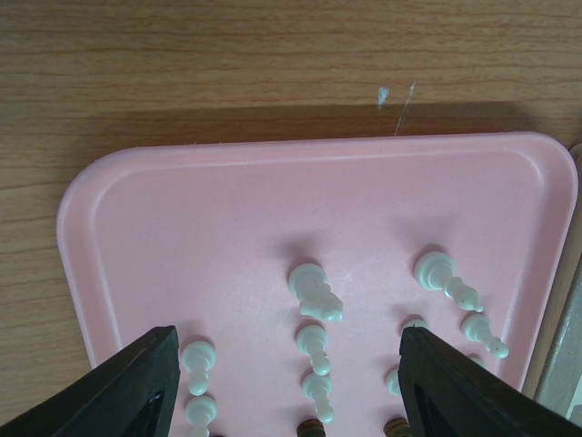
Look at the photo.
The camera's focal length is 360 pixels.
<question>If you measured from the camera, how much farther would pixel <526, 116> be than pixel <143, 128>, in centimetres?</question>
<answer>Roughly 2.6 cm.</answer>
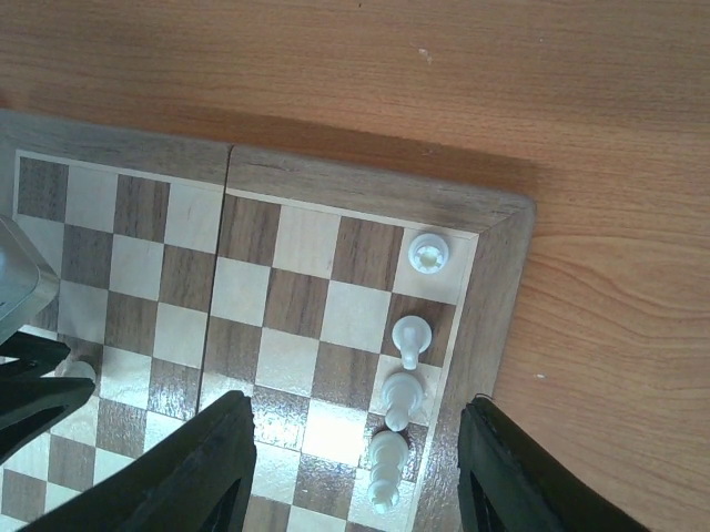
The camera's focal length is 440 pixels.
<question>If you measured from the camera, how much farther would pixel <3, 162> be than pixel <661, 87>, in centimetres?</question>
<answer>Roughly 3.6 cm.</answer>
